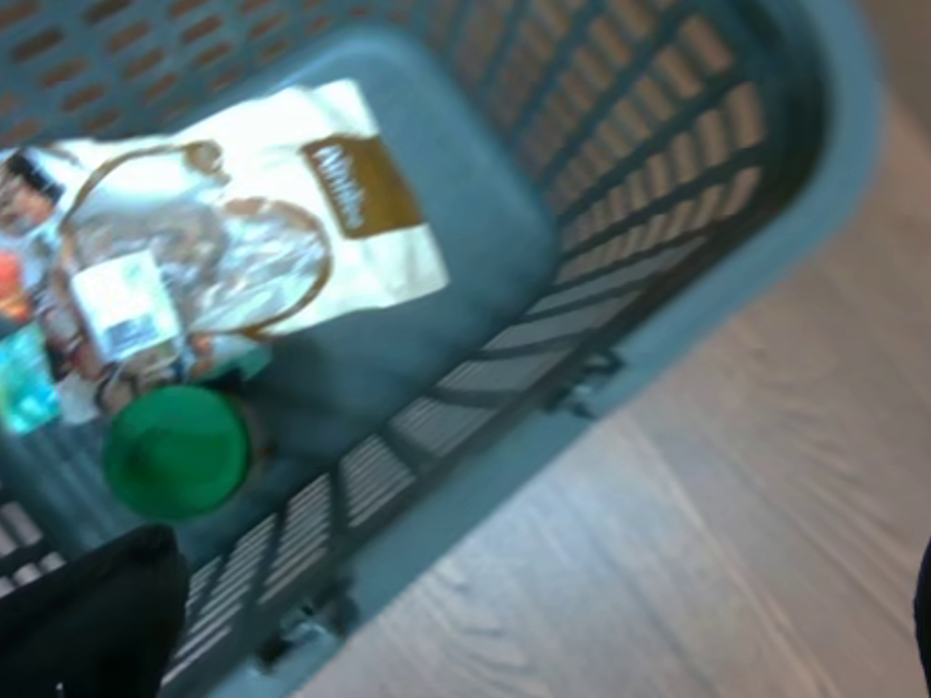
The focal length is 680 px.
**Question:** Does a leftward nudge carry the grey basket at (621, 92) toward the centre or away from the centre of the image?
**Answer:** toward the centre

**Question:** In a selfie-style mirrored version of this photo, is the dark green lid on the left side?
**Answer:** no

